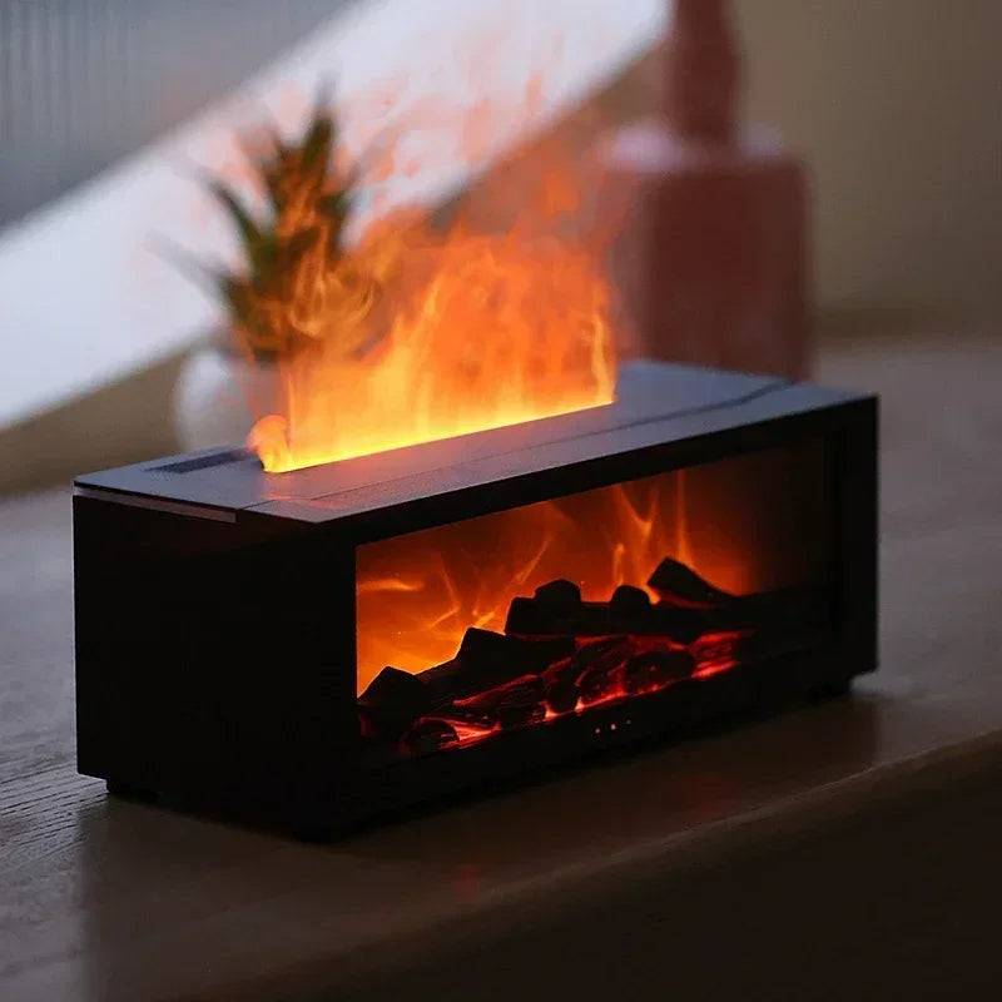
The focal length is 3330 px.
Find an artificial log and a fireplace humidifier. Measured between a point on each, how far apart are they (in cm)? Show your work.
Artificial log: at (610, 618), depth ~ 85.3 cm
Fireplace humidifier: at (474, 600), depth ~ 83.4 cm
Offset across the image ~ 3.5 cm
Depth offset = 85.3 - 83.4 = 1.9 cm
Distance = sqrt(offset across the image**2 + depth offset**2) = sqrt(3.5**2 + 1.9**2) = 4.0 cm
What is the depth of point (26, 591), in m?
1.065
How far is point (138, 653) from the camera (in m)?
0.809
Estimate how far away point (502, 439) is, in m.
0.850
